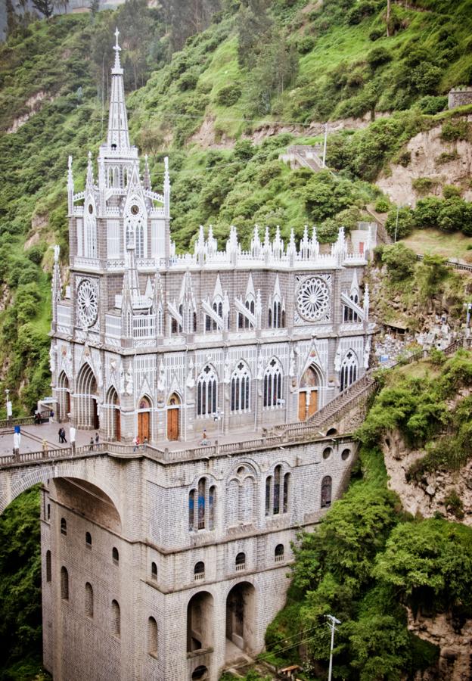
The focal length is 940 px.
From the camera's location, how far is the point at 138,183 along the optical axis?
59.5 metres

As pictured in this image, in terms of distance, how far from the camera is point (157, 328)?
192 feet

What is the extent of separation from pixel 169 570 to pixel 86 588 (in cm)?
884

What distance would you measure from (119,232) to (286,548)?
22.9m

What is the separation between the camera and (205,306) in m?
61.6

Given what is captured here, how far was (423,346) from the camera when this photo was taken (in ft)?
215

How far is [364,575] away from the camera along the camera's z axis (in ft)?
183

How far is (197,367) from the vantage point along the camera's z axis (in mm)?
61031

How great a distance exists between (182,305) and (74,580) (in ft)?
64.9

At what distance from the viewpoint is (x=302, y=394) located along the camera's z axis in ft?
219

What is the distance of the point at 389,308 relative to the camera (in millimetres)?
69312

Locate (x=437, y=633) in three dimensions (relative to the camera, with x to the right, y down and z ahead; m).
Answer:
(11.50, 16.72, 53.50)

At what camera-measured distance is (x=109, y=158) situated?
6088cm

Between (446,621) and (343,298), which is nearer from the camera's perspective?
(446,621)

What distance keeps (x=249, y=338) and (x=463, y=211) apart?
21.4 meters

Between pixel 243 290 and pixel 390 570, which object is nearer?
pixel 390 570

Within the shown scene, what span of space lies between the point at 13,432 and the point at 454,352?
2929cm

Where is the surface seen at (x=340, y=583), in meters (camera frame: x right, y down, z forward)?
(6.27, 14.61, 56.53)

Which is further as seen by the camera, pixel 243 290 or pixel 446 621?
pixel 243 290

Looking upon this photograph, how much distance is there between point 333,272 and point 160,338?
14.8 metres

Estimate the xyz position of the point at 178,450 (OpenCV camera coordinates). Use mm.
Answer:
(-3464, 6676, 56906)
